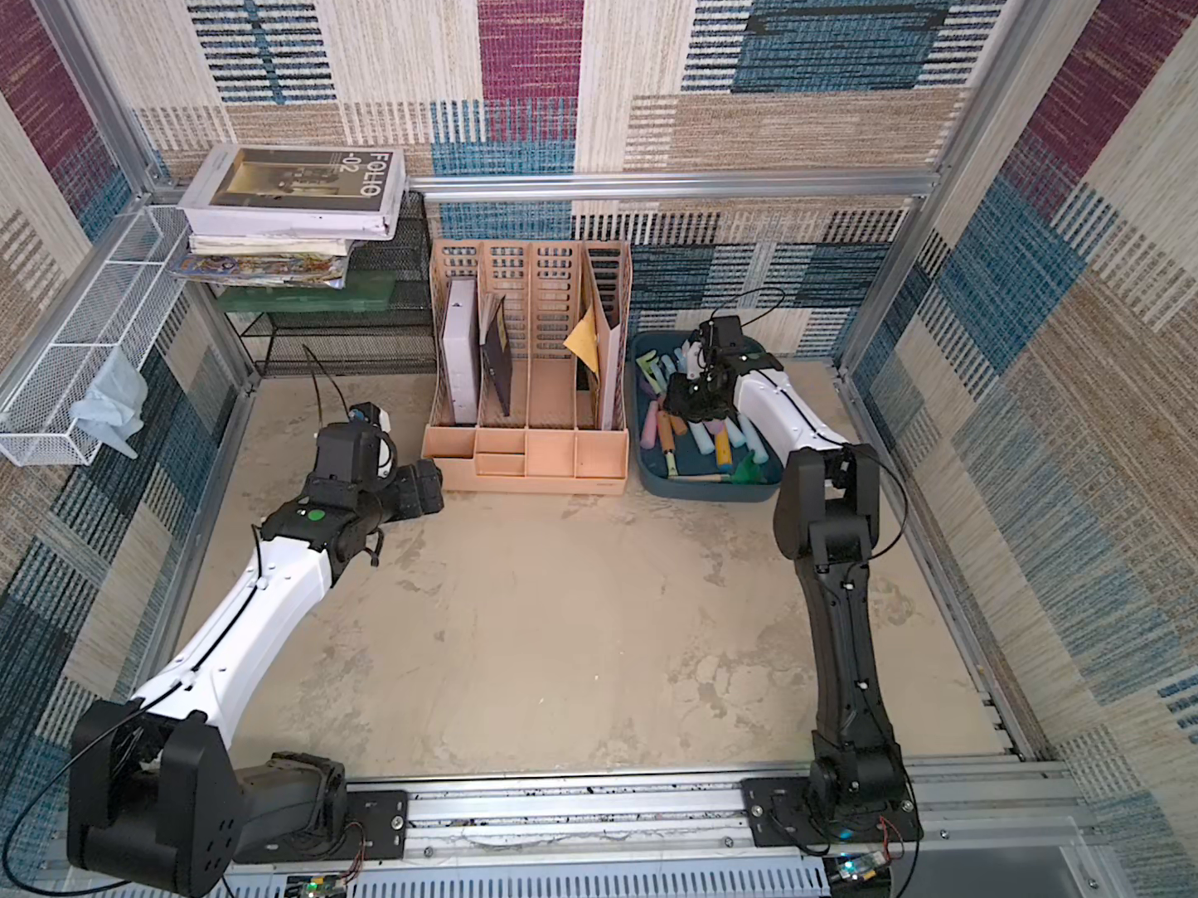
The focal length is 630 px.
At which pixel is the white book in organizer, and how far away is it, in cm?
(462, 337), 98.4 cm
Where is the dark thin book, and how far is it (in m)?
(498, 347), 1.141 m
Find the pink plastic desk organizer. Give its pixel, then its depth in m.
(532, 347), 1.221 m
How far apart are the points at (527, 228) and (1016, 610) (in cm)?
90.6
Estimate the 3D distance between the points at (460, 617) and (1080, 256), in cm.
90.5
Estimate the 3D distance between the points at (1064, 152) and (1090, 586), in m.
0.523
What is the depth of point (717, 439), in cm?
108.7
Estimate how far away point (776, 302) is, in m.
1.172
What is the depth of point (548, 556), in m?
0.972
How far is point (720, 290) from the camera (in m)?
1.162
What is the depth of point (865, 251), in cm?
109.0
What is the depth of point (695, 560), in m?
0.977
